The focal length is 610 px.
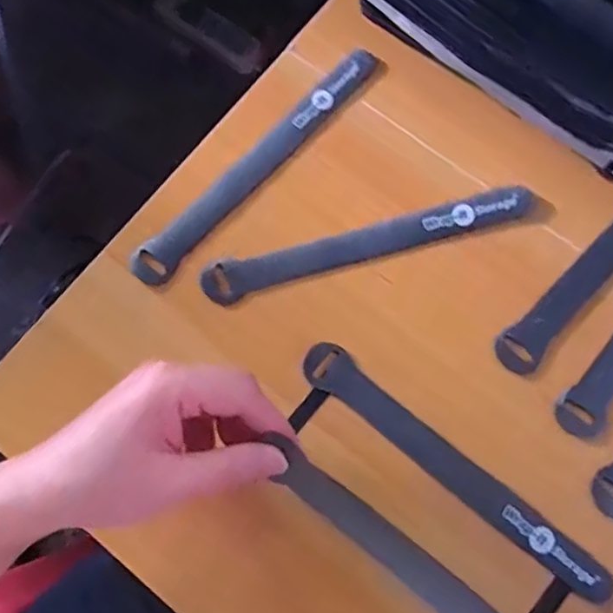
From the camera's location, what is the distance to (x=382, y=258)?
1.177 feet

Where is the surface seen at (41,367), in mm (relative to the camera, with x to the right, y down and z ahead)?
(-155, 36, 360)

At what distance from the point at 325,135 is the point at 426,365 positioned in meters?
0.160

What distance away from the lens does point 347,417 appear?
340 mm

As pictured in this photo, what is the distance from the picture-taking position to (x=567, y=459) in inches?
12.68

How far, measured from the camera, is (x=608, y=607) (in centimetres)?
29.8

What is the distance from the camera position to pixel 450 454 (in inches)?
12.92

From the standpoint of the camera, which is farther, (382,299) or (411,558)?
(382,299)

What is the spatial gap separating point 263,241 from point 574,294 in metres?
0.188

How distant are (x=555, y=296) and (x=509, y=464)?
0.333ft

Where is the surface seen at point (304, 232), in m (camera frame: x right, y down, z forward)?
(-0.001, -0.047, 0.387)

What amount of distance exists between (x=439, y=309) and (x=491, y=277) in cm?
3.6

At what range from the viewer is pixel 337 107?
39.4 cm

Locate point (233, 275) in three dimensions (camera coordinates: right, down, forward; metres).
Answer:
(-0.043, -0.018, 0.362)

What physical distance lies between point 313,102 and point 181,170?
9.4 centimetres

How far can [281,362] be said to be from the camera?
344 millimetres

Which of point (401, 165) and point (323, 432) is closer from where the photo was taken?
point (323, 432)

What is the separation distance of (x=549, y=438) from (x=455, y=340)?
0.074m

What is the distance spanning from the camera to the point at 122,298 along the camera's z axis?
0.363 metres

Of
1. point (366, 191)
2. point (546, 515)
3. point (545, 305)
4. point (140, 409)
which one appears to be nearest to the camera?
point (140, 409)

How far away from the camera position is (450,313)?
34.7 centimetres

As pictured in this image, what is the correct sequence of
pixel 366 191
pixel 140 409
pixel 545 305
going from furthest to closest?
pixel 366 191 > pixel 545 305 > pixel 140 409

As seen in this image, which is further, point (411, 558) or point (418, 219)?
point (418, 219)
